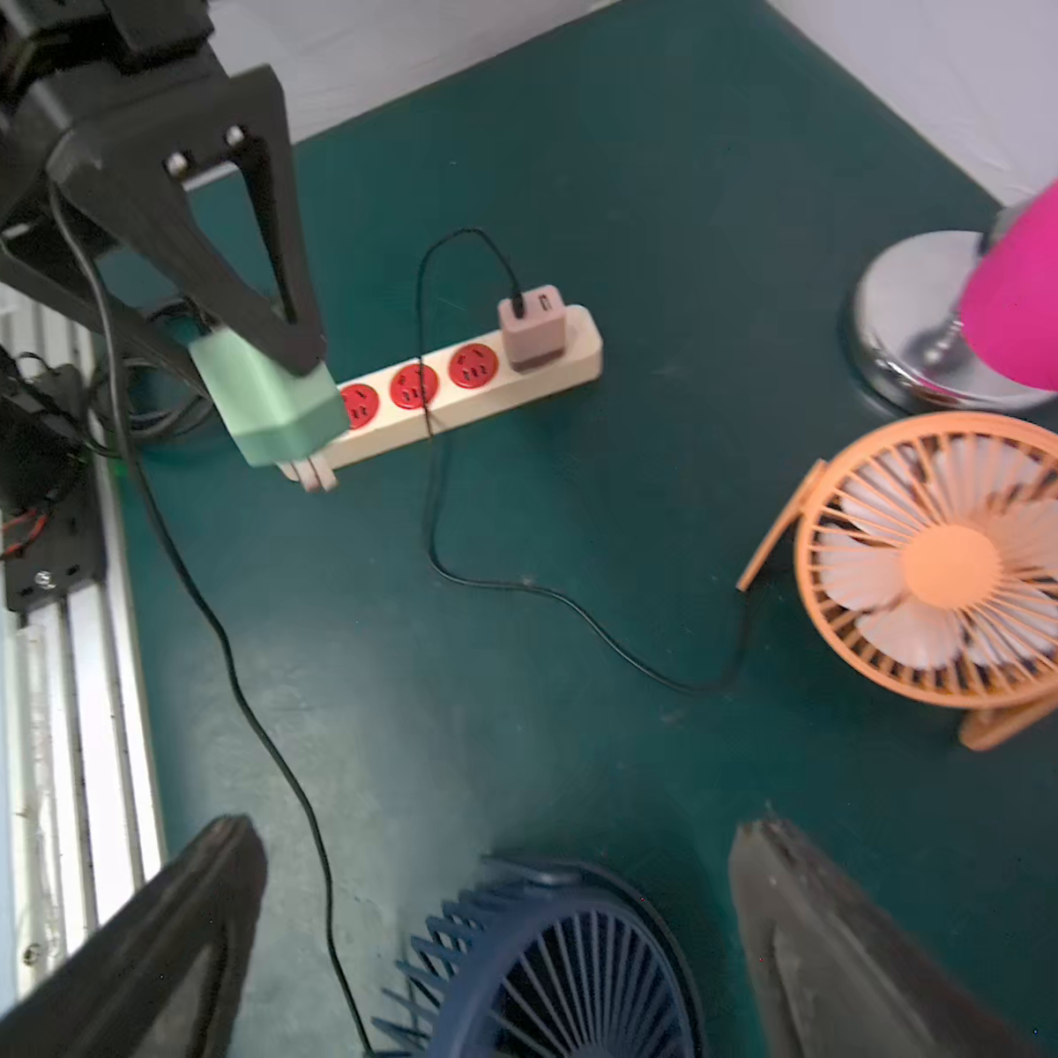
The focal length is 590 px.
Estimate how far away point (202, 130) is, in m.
0.16
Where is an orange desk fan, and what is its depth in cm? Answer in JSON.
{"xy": [966, 559], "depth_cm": 28.1}
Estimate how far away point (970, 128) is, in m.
0.49
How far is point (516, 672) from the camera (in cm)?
37.7
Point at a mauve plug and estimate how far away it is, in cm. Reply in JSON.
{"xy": [531, 334], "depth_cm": 39.5}
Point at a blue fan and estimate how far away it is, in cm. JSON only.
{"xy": [545, 971], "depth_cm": 23.8}
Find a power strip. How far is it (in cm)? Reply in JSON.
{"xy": [582, 348], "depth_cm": 43.0}
